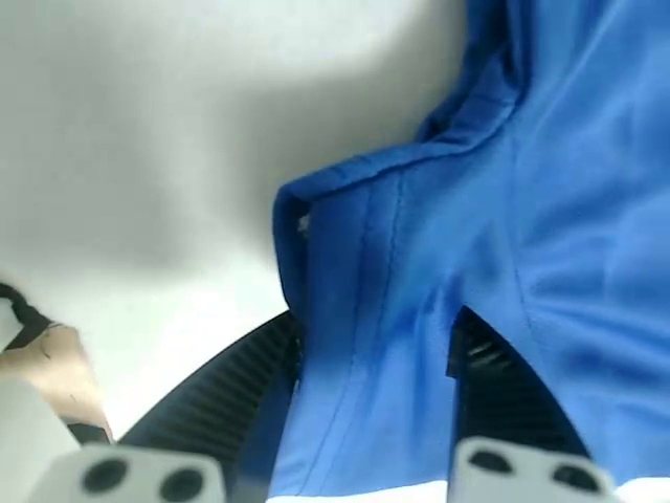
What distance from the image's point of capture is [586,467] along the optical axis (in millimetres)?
75

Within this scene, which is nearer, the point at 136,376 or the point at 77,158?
the point at 77,158

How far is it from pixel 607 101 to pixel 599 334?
73 millimetres

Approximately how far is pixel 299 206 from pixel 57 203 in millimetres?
60

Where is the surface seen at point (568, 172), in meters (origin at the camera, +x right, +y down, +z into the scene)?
(0.059, -0.021, 0.125)

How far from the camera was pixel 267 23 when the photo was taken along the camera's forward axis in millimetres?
105

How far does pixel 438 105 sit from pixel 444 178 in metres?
0.02

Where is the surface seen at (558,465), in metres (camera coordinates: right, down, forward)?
(0.034, 0.034, 0.075)

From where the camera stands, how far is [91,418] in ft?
0.47

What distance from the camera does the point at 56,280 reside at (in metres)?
0.12

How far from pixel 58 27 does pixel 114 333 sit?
77 millimetres

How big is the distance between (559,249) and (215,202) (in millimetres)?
96

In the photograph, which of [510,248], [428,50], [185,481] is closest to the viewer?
[185,481]

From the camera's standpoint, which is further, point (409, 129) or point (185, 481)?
point (409, 129)

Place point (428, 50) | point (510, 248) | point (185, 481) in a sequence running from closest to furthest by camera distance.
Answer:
point (185, 481) < point (428, 50) < point (510, 248)

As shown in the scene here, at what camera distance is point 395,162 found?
0.12m

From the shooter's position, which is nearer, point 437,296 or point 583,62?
point 583,62

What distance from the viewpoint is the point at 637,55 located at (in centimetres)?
11.2

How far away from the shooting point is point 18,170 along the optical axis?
4.45 inches

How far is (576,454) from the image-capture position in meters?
0.08

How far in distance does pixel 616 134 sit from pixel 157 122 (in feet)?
0.37

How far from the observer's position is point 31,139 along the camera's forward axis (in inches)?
4.35

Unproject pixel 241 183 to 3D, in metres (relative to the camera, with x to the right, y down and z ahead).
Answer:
(-0.026, -0.017, 0.118)
